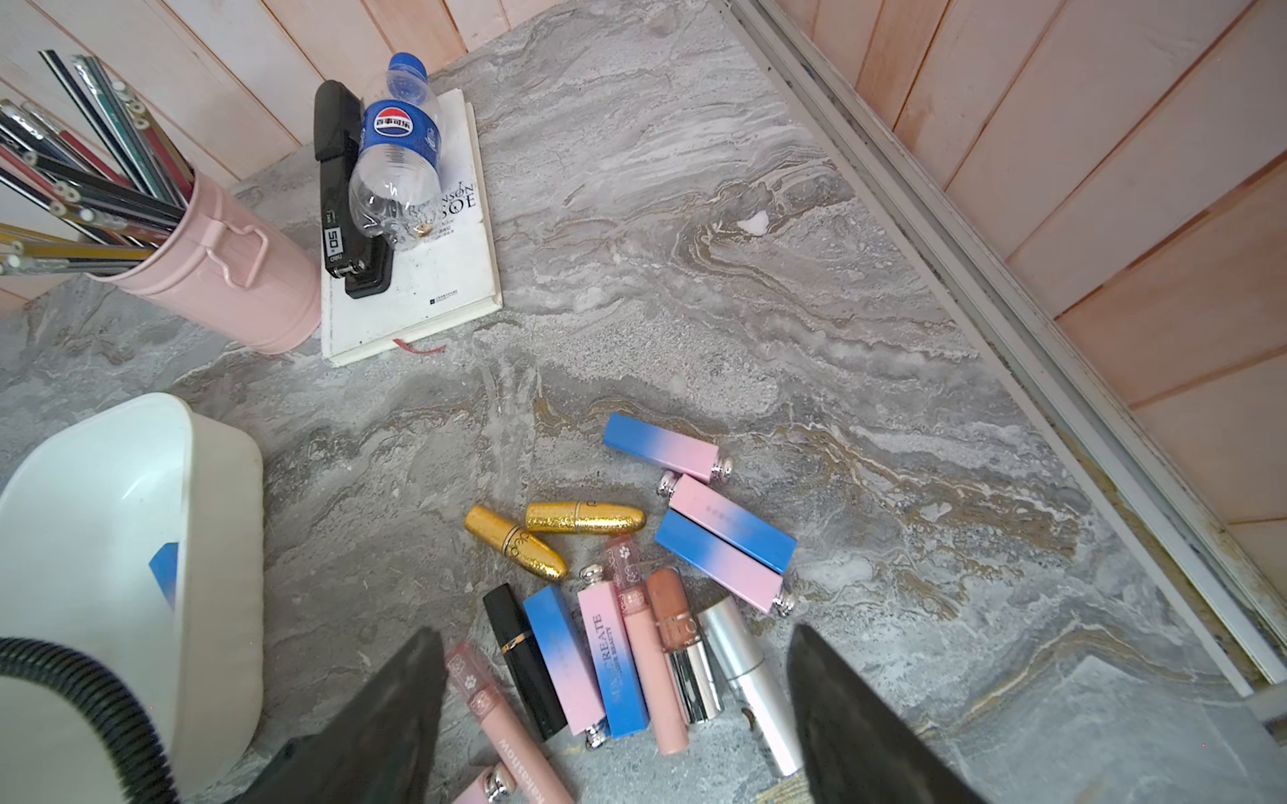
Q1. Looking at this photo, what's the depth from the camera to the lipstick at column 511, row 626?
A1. About 26.5 cm

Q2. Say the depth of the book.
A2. About 35.0 cm

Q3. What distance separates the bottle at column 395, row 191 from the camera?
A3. About 32.2 cm

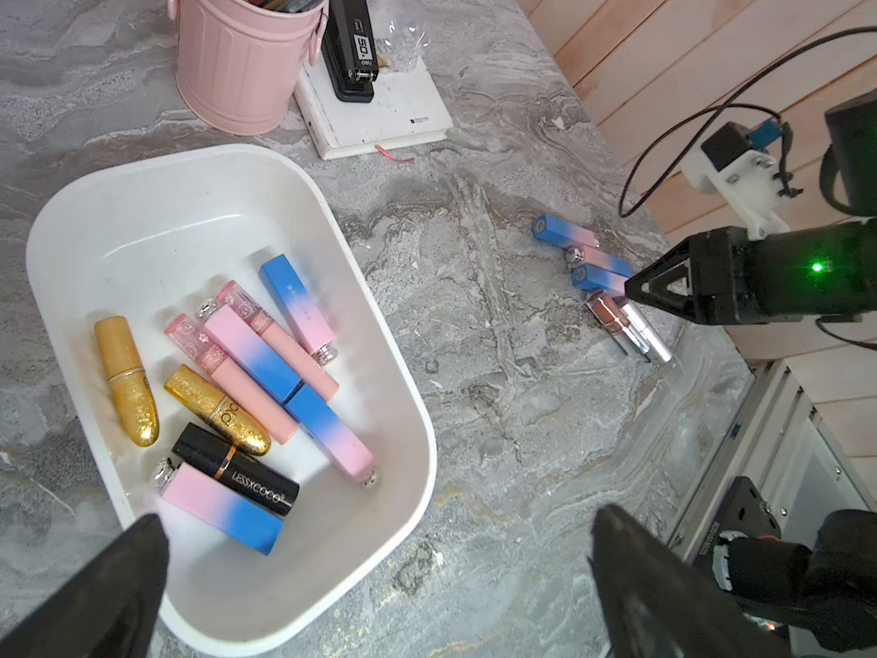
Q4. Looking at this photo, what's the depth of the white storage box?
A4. About 29.1 cm

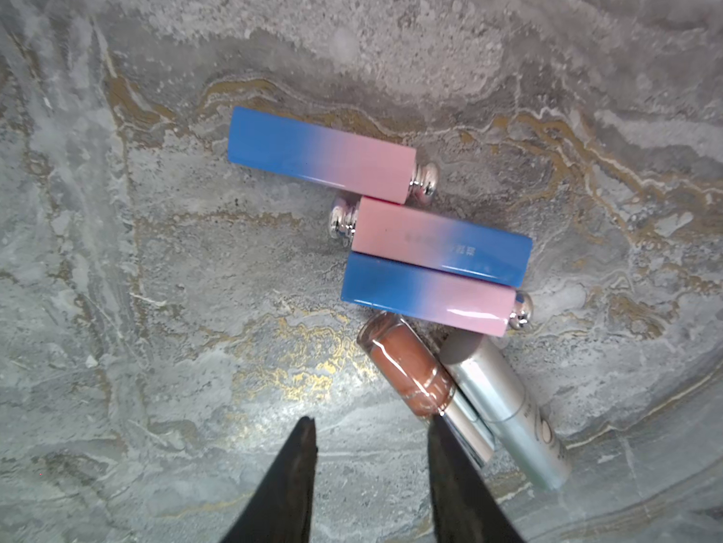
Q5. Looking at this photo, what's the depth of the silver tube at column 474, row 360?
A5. About 13.2 cm

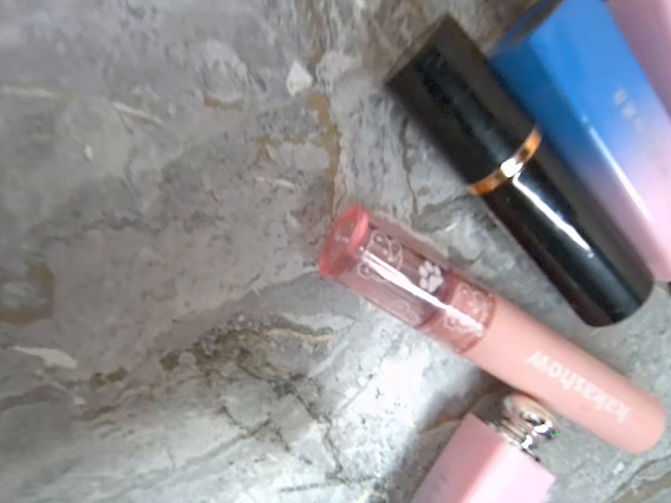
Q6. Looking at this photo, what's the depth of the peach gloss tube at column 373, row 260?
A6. About 11.7 cm

